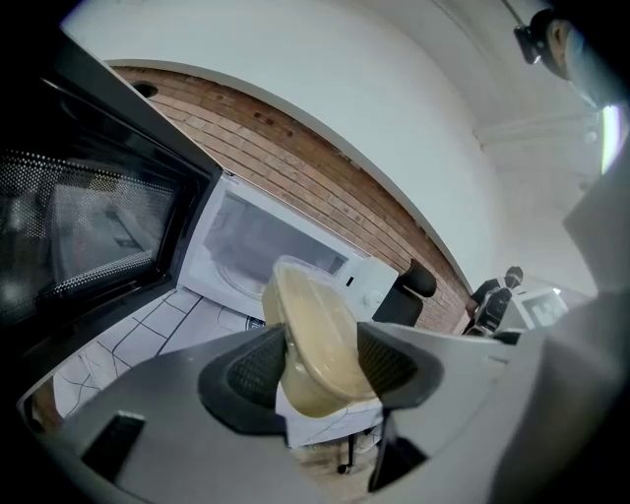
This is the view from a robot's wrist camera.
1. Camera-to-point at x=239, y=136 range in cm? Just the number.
56
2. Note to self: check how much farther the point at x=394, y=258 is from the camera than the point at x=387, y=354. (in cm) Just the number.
87
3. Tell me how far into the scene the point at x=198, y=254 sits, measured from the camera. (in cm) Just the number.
25
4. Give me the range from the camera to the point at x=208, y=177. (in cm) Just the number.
18
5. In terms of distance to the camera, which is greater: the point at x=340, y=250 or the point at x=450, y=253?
point at x=450, y=253
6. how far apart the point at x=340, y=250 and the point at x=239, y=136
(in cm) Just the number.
73
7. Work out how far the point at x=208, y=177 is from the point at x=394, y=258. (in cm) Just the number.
103
